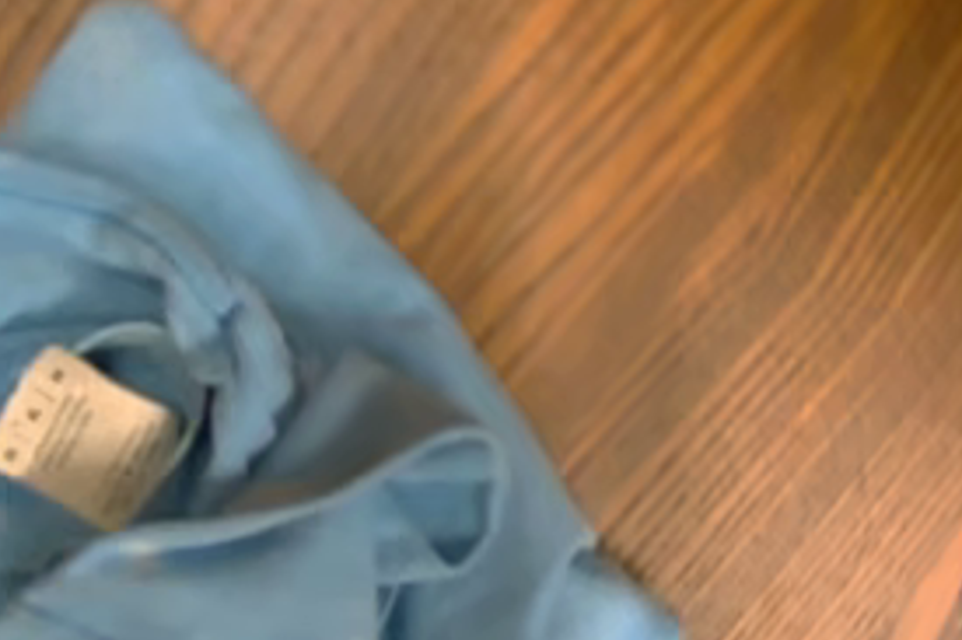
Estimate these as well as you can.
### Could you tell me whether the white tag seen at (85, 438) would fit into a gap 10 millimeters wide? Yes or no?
no

